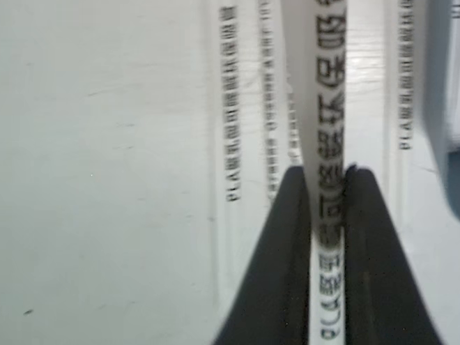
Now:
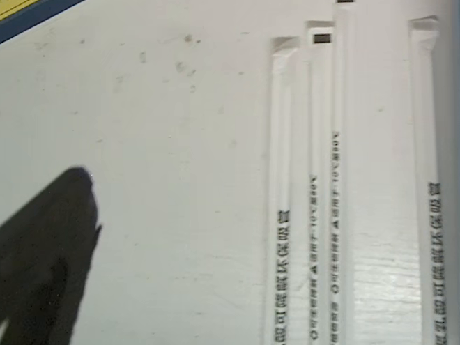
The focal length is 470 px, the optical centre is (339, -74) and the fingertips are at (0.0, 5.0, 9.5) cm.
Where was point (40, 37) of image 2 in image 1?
out of view
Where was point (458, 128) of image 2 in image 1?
out of view
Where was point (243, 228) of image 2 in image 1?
[176, 32]
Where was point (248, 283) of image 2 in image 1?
[188, 87]
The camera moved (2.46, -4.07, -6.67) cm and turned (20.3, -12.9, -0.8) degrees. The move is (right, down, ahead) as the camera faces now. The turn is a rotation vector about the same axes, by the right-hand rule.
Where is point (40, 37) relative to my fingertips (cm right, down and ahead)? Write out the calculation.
Match in image 1: out of view, so can't triangulate
Depth by eye ~ 27.0 cm
Right of the camera ~ -17.2 cm
Down from the camera ~ 6.0 cm
From the fingertips = (right, down, depth) - fingertips = (-17.2, 6.0, 27.0) - (0.0, 5.0, 9.5) = (-17.2, 1.0, 17.5) cm
Between the fingers? no
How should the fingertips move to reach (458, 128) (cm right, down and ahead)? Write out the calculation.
Match in image 1: out of view, so can't triangulate
Depth by eye ~ 24.7 cm
Right of the camera ~ 6.3 cm
Down from the camera ~ 10.0 cm
From the fingertips = (right, down, depth) - fingertips = (6.3, 10.0, 24.7) - (0.0, 5.0, 9.5) = (6.3, 5.0, 15.2) cm
Between the fingers? no
